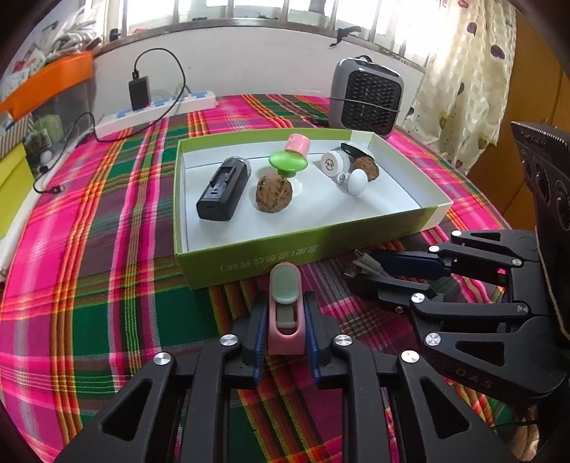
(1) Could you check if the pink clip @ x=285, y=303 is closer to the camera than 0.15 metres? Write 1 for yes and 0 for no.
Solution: 1
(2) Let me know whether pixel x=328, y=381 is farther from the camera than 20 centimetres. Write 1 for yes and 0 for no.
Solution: 0
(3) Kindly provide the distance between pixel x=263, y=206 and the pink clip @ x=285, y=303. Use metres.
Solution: 0.084
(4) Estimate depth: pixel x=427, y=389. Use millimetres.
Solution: 48
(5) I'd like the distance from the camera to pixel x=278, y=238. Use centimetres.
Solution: 11.3
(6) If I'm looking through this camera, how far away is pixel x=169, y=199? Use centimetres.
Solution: 17.5
